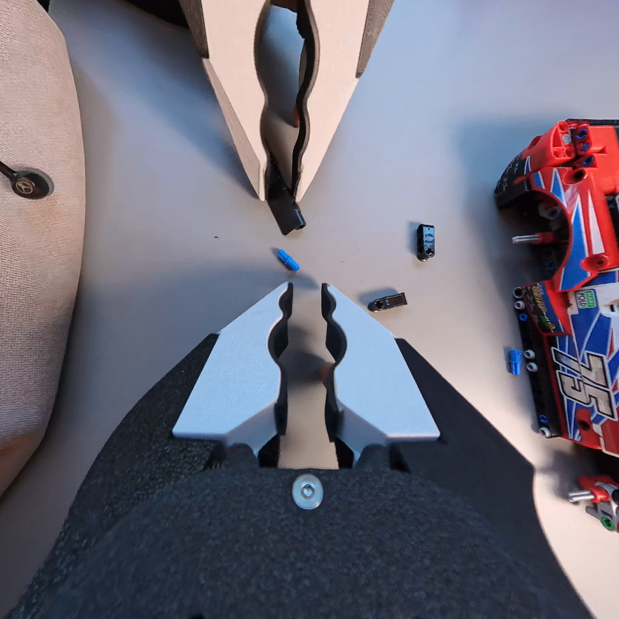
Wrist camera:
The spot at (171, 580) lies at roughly 3.9 cm from the camera.
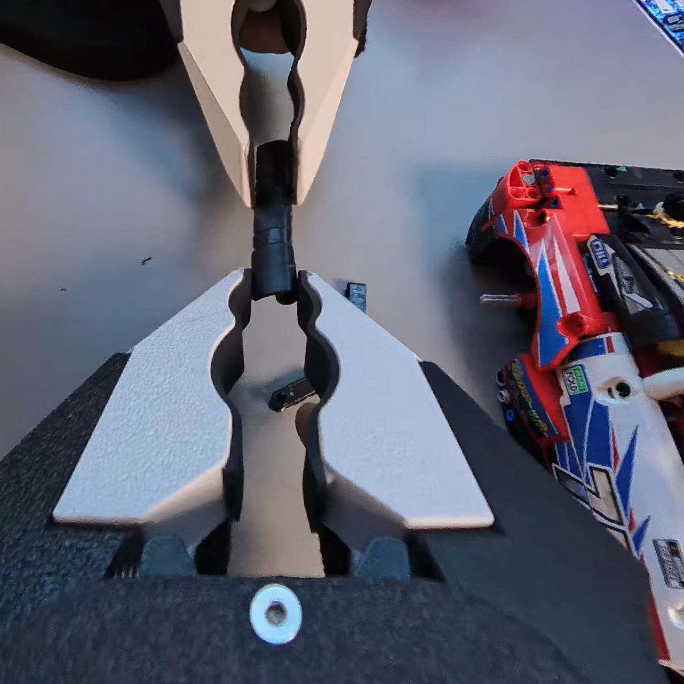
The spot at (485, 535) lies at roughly 6.8 cm from the camera.
